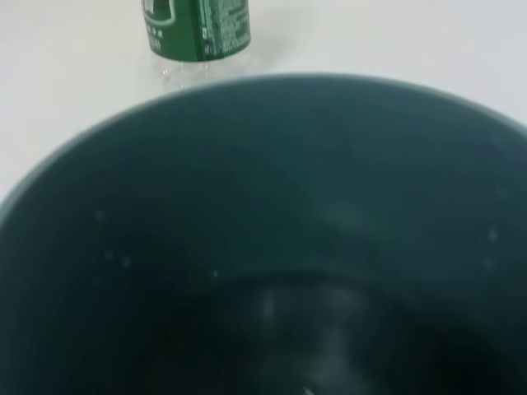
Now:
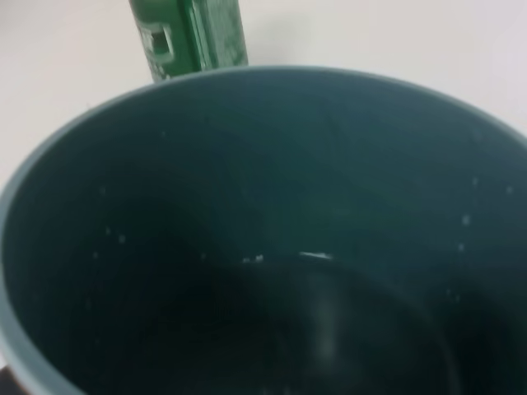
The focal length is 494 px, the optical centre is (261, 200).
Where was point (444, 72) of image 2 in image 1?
[445, 64]
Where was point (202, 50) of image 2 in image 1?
[203, 13]
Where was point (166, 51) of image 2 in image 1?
[166, 11]
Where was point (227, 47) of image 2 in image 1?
[231, 15]
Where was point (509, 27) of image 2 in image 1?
[510, 28]
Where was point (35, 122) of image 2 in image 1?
[20, 79]
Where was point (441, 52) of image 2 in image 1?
[443, 45]
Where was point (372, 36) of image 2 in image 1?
[374, 26]
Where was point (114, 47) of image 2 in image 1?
[108, 16]
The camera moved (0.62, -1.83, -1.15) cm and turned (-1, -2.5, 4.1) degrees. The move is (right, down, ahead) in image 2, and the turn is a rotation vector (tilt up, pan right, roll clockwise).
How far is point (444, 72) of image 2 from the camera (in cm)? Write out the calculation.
Match in image 1: (445, 64)
Lens distortion: small
Without the rotation = (445, 64) rotated by (1, 2.5, -4.1) degrees = (460, 38)
Parallax in y = 38 - 72 = -34 px
Pixels from centre = 38 - 200 = -162 px
Depth = (focal length · move down - pixels from centre · move ahead) / parallax = (494 · (-1.83) - (-162) · (-1.15)) / (-34) = (-904.02 - 186.3) / (-34) = -1090.32 / (-34) = 32.1 cm
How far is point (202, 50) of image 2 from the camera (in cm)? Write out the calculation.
Match in image 1: (203, 13)
Lens distortion: small
Without the rotation = (203, 13) rotated by (1, 2.5, -4.1) degrees = (211, 8)
Parallax in y = 8 - 50 = -42 px
Pixels from centre = 8 - 200 = -192 px
Depth = (focal length · move down - pixels from centre · move ahead) / parallax = (494 · (-1.83) - (-192) · (-1.15)) / (-42) = (-904.02 - 220.8) / (-42) = -1124.82 / (-42) = 26.8 cm
